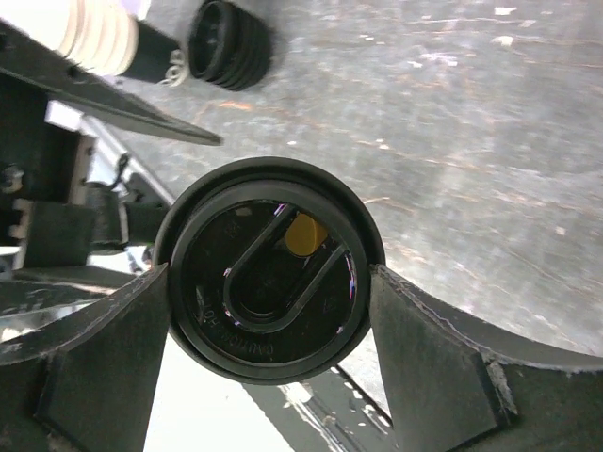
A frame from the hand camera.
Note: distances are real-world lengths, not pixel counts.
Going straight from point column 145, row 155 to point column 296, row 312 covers 54.9 centimetres.
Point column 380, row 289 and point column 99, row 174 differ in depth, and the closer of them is point column 380, row 289.
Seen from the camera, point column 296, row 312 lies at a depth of 14.9 centimetres.
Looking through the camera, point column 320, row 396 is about 43.7 centimetres away.
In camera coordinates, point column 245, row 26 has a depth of 42.9 centimetres.
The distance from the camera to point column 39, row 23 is 41.2 centimetres.
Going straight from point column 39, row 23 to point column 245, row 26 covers 22.0 centimetres.
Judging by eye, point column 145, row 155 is 62.1 centimetres from the camera.
